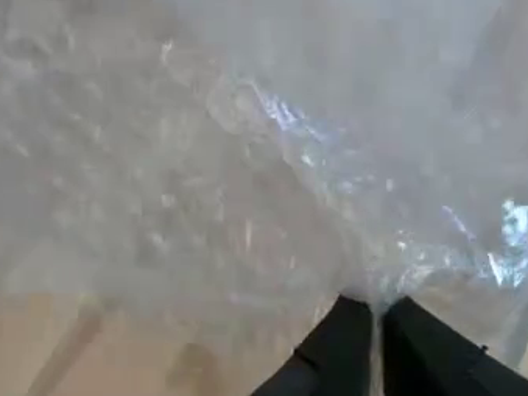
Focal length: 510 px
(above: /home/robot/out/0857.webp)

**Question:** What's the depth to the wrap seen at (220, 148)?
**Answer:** ~22.8 cm

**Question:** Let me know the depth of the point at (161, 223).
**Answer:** ~22.6 cm

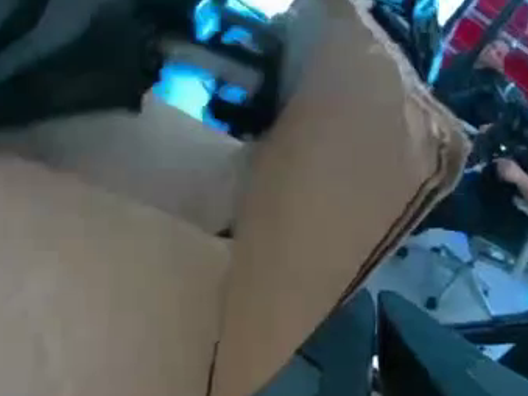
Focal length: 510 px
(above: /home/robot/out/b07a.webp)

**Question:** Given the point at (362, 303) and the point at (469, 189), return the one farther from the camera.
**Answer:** The point at (469, 189)

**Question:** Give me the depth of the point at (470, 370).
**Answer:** ~6.5 cm

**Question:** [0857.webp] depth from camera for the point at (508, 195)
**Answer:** ~24.6 cm

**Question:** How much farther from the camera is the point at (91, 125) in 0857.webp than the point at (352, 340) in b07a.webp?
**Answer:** 14.6 cm

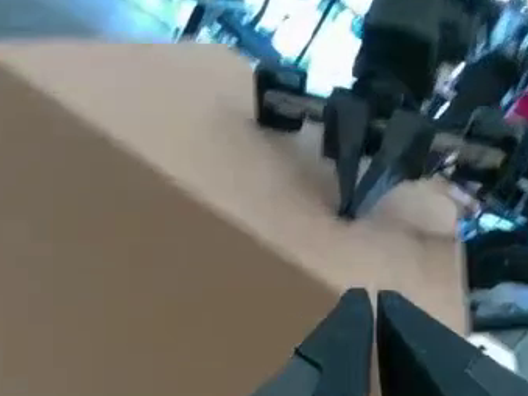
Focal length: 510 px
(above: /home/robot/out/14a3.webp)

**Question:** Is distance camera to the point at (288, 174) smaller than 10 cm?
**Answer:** No

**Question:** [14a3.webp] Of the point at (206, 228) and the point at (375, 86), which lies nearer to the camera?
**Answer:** The point at (206, 228)

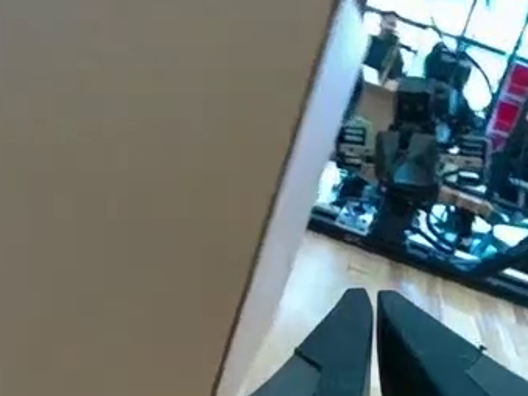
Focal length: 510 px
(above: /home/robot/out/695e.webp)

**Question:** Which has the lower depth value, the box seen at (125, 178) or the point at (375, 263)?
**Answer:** The box seen at (125, 178)

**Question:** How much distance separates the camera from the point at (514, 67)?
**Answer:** ~313.9 cm

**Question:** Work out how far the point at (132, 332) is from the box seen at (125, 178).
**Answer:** ~8.1 cm

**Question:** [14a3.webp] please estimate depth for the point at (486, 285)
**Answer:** ~262.5 cm

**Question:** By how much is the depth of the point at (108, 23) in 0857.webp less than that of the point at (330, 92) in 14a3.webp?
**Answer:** 12.7 cm

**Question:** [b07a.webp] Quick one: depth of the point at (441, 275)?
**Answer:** ~255.6 cm

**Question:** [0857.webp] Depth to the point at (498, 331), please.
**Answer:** ~24.6 cm

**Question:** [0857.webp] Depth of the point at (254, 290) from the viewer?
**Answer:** ~23.1 cm

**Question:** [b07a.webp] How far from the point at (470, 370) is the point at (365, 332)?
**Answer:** ~1.9 cm

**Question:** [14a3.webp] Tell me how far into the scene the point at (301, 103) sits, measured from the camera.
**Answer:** ~35.2 cm

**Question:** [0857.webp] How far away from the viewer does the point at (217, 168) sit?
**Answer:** ~22.8 cm

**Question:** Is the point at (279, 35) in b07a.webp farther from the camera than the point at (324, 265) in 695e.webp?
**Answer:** No

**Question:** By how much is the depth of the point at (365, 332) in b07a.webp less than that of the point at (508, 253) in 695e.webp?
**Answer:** 70.8 cm

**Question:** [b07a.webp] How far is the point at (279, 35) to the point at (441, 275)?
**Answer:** ~256.2 cm

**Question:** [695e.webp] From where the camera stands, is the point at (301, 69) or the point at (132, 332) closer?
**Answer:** The point at (301, 69)

